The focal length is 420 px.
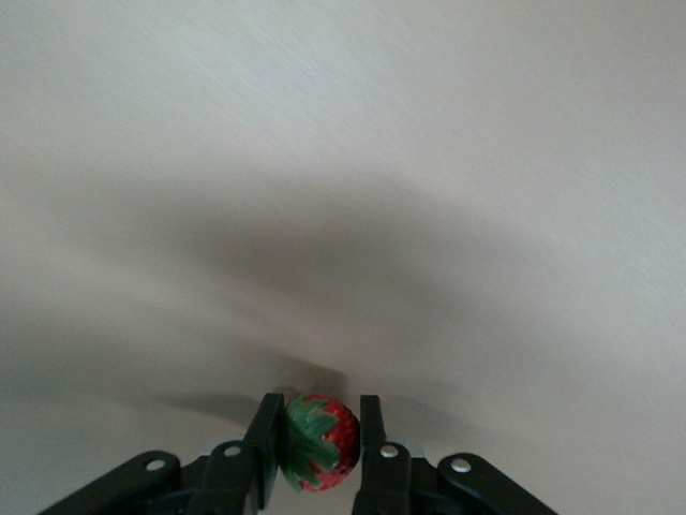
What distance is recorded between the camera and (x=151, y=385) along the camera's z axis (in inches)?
5.96

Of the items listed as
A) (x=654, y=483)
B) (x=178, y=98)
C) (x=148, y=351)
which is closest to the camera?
(x=178, y=98)

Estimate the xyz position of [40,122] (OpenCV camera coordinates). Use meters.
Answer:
(-0.094, -0.043, 0.126)

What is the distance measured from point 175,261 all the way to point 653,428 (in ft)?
0.670

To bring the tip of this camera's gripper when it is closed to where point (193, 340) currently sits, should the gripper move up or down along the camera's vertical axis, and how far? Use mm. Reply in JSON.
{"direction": "up", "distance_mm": 34}

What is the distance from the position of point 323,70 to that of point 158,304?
9.6 cm

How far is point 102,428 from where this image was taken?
0.505 feet

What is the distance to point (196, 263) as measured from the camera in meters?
0.141

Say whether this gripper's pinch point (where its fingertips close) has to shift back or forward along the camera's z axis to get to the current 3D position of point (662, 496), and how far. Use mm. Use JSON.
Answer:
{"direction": "forward", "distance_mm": 20}

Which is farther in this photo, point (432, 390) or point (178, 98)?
point (432, 390)

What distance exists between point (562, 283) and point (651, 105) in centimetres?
6.7

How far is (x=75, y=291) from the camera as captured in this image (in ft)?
0.460

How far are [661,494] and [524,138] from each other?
172mm

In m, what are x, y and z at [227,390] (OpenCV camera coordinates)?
(-0.044, 0.048, 0.154)

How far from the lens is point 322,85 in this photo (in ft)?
0.427

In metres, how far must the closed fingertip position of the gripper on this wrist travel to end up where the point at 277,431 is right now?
0.024

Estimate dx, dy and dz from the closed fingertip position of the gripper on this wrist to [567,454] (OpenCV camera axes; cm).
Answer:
(10.4, 1.9, 1.1)

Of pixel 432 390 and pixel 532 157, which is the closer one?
pixel 532 157

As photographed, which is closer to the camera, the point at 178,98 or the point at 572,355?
the point at 178,98

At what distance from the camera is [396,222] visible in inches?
5.64

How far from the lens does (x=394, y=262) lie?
14.7 centimetres

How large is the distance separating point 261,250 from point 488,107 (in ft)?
0.293

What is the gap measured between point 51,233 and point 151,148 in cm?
4.4

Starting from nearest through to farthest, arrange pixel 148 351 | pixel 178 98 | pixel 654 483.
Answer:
pixel 178 98
pixel 148 351
pixel 654 483

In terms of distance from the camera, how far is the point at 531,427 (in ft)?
0.557

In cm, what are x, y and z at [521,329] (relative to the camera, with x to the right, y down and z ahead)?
(6.7, 2.6, 15.8)

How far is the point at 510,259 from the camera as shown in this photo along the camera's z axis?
0.150 m
